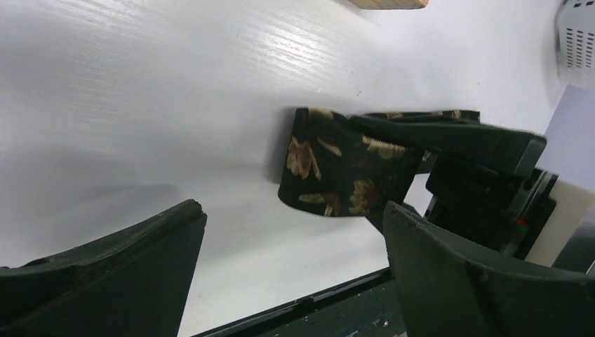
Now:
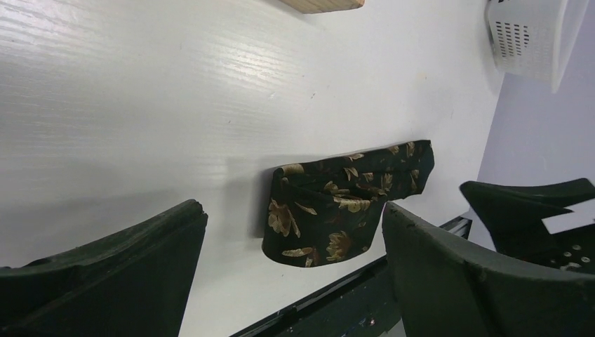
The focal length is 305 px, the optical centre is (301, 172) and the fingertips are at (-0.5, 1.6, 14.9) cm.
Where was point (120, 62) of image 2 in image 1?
[180, 47]
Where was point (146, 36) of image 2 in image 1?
[207, 23]
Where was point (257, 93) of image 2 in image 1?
[304, 87]
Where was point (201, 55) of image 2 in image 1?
[255, 45]
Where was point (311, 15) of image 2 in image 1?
[368, 11]
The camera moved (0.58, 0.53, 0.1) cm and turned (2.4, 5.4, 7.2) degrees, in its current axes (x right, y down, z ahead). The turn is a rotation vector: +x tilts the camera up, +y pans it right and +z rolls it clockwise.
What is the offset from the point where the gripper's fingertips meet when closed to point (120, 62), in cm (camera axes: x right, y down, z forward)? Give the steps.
In image 1: (180, 47)
Lens distortion: small
Corrected for the turn = (180, 47) rotated by (-2.4, -5.4, -7.2) degrees = (133, 75)
Disparity in x = 133 - 120 = 13 px
Pixels from centre = 133 - 301 = -168 px
Depth = (focal length * move right - pixels from centre * move ahead) / disparity = (305 * 0.58 - (-168) * 0.1) / 13 = (176.9 - (-16.8)) / 13 = 193.7 / 13 = 14.9 cm
Right of the camera ≈ -9.0 cm
Down from the camera ≈ -5.4 cm
From the fingertips = (right, down, depth) - fingertips = (-9.0, -5.4, 14.9) - (-0.5, 1.6, 14.9) = (-8.5, -7.0, 0.0) cm
Between the fingers? no
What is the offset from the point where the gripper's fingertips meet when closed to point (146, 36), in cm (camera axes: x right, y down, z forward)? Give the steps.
In image 1: (207, 23)
Lens distortion: small
Corrected for the turn = (207, 23) rotated by (-2.4, -5.4, -7.2) degrees = (159, 48)
Disparity in x = 159 - 146 = 13 px
Pixels from centre = 159 - 301 = -142 px
Depth = (focal length * move right - pixels from centre * move ahead) / disparity = (305 * 0.58 - (-142) * 0.1) / 13 = (176.9 - (-14.2)) / 13 = 191.1 / 13 = 14.7 cm
Right of the camera = (x - centre x) * depth / focal length = (146 - 301) * 14.7 / 305 = -7.5 cm
Down from the camera = (y - centre y) * depth / focal length = (36 - 172) * 14.7 / 305 = -6.6 cm
From the fingertips = (right, down, depth) - fingertips = (-7.5, -6.6, 14.7) - (-0.5, 1.6, 14.9) = (-7.0, -8.2, -0.2) cm
Between the fingers? no
